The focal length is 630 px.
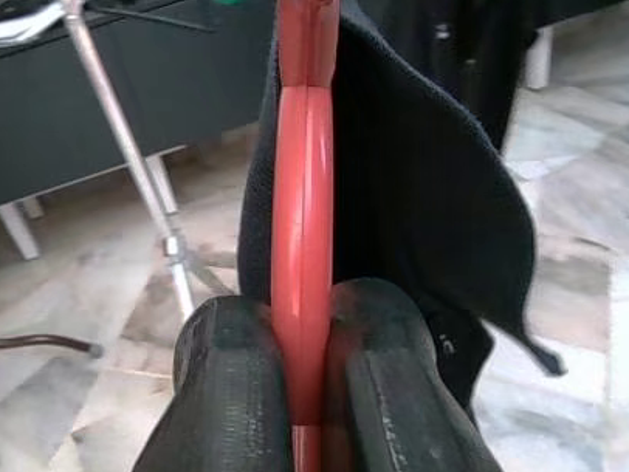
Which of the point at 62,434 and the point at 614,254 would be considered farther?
the point at 614,254

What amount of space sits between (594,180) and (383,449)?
1.464 meters

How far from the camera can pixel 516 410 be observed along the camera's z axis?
37.21 inches

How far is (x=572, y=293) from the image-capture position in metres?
1.129

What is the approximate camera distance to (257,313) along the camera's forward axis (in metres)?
0.089

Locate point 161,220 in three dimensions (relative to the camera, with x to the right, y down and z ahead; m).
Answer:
(-0.226, -0.022, 0.908)

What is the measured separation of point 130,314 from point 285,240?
125.3cm

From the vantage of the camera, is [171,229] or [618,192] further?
[618,192]

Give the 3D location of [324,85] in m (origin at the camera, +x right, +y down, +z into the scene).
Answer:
(0.001, -0.023, 0.097)

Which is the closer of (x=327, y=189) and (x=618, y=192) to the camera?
(x=327, y=189)

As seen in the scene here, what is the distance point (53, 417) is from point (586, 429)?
34.35 inches

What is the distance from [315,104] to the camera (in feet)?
0.314

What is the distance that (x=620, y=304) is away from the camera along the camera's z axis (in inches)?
43.10

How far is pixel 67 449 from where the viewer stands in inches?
38.96

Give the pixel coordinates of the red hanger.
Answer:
(304, 177)

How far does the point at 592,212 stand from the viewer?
1308 mm

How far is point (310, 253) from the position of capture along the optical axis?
0.090m
